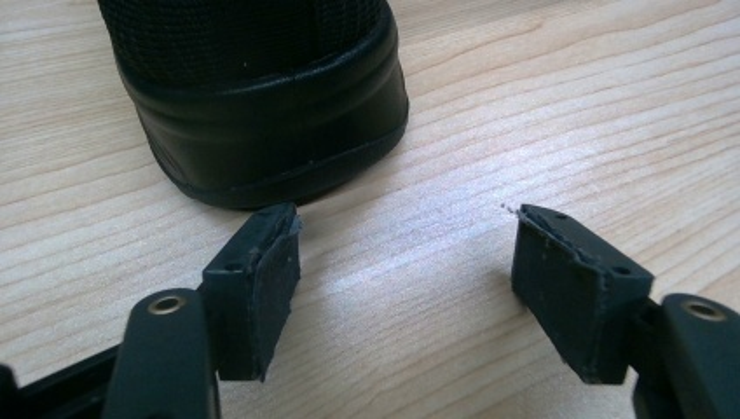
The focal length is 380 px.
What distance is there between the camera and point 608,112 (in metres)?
0.141

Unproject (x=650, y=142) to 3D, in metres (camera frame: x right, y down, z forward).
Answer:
(0.099, -0.024, 0.134)

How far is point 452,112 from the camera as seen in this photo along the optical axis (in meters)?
0.141

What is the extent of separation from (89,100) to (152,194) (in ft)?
0.187

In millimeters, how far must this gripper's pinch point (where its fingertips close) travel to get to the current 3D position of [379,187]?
19

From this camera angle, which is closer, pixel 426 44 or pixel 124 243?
pixel 124 243

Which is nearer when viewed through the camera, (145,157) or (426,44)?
(145,157)

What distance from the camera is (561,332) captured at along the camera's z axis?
2.93 inches

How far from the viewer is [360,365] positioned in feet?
0.319

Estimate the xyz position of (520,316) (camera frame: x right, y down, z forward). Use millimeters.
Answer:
(41, 29, 103)

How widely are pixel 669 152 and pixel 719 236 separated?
3.3cm

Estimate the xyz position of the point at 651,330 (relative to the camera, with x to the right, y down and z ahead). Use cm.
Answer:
(4.5, 2.0, 6.1)

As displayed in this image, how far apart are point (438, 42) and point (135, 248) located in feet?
0.455

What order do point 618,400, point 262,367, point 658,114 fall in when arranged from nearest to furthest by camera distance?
point 262,367
point 618,400
point 658,114

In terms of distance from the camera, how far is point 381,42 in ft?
0.317

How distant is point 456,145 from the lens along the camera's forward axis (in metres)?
0.133

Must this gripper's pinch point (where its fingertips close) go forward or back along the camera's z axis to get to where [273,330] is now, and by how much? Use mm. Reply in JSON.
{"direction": "back", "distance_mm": 38}

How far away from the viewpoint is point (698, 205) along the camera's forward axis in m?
0.121

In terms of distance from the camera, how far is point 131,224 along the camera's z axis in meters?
0.118

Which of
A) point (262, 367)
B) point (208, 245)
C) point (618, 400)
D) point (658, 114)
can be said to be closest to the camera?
point (262, 367)

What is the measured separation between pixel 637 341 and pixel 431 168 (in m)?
0.079

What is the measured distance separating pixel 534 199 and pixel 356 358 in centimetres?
7.4

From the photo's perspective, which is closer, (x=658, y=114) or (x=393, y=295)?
(x=393, y=295)

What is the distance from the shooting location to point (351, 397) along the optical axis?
0.307 ft

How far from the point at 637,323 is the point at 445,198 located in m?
0.067

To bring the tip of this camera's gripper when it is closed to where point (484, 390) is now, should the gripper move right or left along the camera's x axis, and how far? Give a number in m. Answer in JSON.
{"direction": "right", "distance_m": 0.019}

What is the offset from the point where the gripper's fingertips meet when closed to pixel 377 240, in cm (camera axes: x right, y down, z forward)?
(-0.7, 0.2, 0.1)
